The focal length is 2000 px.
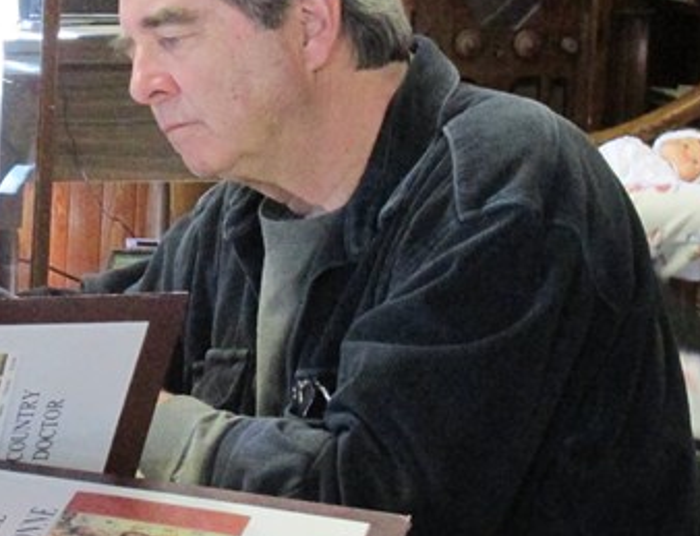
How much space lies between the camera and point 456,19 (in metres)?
3.97

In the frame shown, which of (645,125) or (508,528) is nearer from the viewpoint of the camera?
(508,528)

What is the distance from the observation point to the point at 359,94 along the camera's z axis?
1688 millimetres

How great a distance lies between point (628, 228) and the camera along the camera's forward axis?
5.29 feet

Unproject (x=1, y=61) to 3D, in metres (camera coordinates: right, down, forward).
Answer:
(-0.59, -0.35, 3.36)

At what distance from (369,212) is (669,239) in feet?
4.50

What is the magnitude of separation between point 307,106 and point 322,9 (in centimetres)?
8

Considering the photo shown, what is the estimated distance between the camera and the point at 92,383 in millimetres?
1347

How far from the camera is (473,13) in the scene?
13.0 feet

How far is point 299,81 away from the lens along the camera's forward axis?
1.66m

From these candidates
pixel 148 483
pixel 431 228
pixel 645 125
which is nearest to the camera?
pixel 148 483

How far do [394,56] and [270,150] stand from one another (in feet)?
0.44

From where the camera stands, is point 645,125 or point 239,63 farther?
point 645,125

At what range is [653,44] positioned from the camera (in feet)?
14.7

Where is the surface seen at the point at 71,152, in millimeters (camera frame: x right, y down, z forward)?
(-499, -208, 3565)

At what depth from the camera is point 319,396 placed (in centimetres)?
163

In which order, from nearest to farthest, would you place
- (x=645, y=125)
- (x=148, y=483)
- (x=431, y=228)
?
(x=148, y=483) → (x=431, y=228) → (x=645, y=125)

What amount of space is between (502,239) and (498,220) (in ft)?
0.06

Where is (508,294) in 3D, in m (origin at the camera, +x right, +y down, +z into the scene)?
(0.12, 0.02, 1.51)

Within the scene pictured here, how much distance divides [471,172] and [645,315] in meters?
0.18

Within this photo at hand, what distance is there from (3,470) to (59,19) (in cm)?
214

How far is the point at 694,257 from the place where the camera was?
2.95 meters

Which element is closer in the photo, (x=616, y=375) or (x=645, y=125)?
(x=616, y=375)
